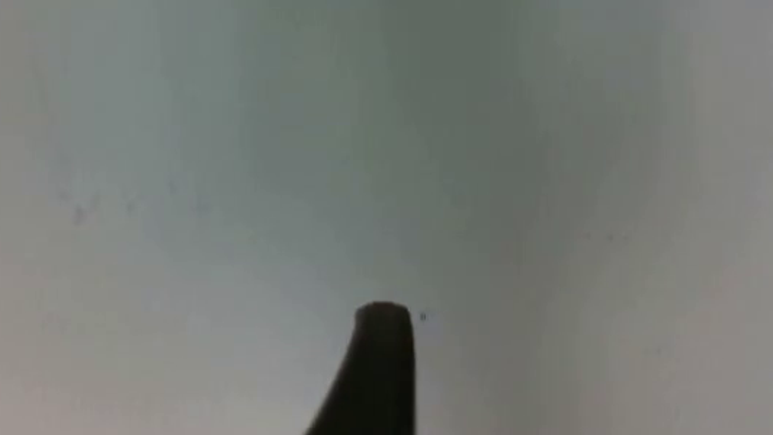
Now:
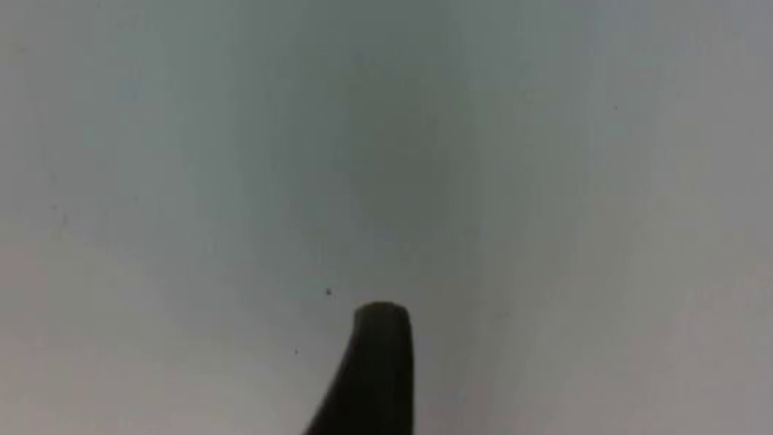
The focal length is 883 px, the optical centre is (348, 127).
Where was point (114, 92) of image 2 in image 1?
[136, 38]
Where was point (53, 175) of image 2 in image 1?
[58, 152]
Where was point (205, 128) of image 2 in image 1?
[260, 90]
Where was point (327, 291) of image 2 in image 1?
[423, 314]
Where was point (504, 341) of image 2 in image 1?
[658, 385]
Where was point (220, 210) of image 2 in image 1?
[281, 203]
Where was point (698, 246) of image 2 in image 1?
out of view
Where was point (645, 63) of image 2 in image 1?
out of view
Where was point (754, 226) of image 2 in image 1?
out of view
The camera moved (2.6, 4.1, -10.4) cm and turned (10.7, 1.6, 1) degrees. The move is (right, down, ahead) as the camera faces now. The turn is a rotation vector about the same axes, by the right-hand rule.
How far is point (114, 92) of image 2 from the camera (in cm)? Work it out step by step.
Match in image 1: (136, 38)
Lens distortion: small
Without the rotation = (136, 38) rotated by (-10.7, -1.6, -1) degrees = (110, 207)
Disparity in y = 207 - 92 = 115 px
Pixels from centre = 207 - 127 = 80 px
Depth = (focal length * move down - pixels from centre * move ahead) / disparity = (883 * 4.1 - 80 * (-10.4)) / 115 = (3620.3 - (-832)) / 115 = 4452.3 / 115 = 38.7 cm
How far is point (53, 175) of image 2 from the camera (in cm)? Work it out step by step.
Match in image 1: (58, 152)
Lens distortion: small
Without the rotation = (58, 152) rotated by (-10.7, -1.6, -1) degrees = (25, 326)
Disparity in y = 326 - 175 = 151 px
Pixels from centre = 326 - 127 = 199 px
Depth = (focal length * move down - pixels from centre * move ahead) / disparity = (883 * 4.1 - 199 * (-10.4)) / 151 = (3620.3 - (-2069.6)) / 151 = 5689.9 / 151 = 37.7 cm
